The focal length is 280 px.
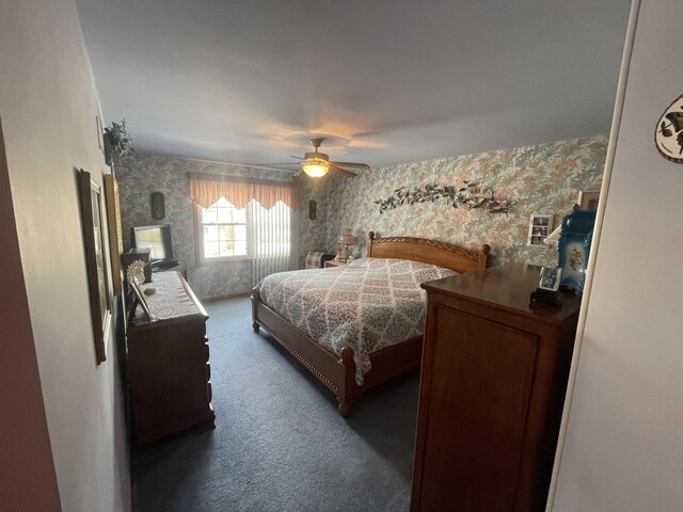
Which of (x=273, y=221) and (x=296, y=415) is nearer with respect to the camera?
(x=296, y=415)

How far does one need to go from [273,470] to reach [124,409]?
1.05 m

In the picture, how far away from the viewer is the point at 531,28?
1142mm

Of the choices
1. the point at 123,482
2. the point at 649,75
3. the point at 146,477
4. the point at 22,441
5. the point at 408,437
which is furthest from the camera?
the point at 408,437

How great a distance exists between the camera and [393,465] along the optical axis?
1.78 meters

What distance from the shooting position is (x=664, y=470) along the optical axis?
645mm

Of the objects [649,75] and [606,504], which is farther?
[606,504]

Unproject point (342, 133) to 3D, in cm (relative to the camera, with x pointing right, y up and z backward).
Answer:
(0, 112, -261)

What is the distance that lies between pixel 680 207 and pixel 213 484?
225cm

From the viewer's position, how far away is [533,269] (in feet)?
5.11

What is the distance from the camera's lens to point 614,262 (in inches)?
27.1

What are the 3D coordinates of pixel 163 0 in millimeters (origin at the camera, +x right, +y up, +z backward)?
(-650, 935, -1038)

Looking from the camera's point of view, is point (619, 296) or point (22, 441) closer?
point (22, 441)

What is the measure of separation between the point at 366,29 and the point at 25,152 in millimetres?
1235

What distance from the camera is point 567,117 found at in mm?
2123

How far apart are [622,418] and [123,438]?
205cm

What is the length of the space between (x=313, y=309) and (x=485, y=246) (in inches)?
82.4

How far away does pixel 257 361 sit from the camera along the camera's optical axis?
2.91 metres

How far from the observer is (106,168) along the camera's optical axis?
6.61 feet

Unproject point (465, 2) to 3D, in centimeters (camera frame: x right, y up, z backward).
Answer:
(45, 91, -102)

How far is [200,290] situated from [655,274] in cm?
498

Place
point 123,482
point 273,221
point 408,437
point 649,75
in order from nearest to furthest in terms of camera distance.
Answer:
point 649,75, point 123,482, point 408,437, point 273,221

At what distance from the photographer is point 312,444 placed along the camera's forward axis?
192 cm
